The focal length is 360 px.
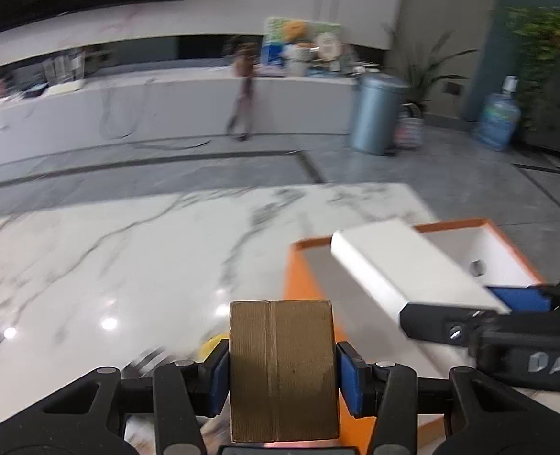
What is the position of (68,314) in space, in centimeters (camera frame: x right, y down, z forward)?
(-27.2, 10.4, 39.1)

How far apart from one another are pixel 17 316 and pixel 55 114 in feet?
4.75

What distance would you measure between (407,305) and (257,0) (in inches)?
74.24

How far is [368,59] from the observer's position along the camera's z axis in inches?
76.53

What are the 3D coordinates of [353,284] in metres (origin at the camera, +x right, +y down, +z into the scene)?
(0.092, 0.070, 0.435)

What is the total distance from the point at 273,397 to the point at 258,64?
1.92 metres

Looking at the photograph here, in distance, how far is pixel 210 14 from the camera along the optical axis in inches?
62.18

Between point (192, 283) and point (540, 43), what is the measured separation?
9.220ft

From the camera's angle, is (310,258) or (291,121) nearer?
(310,258)

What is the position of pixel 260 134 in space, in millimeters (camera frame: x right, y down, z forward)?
(-100, -488, 1826)

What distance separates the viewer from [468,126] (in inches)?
94.50

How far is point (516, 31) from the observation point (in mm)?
1828

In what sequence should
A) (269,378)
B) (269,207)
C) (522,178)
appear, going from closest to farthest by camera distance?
(269,378), (269,207), (522,178)

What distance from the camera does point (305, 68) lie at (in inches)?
69.17

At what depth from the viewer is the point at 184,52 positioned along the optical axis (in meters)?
1.71

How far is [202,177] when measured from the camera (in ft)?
4.74

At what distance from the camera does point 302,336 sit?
133mm

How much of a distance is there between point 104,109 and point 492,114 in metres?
2.45

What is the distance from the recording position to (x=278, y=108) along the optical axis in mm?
1763

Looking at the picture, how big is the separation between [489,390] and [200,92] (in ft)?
5.68

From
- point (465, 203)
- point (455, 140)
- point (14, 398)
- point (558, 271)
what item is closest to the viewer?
point (14, 398)

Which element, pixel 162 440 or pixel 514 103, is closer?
pixel 162 440
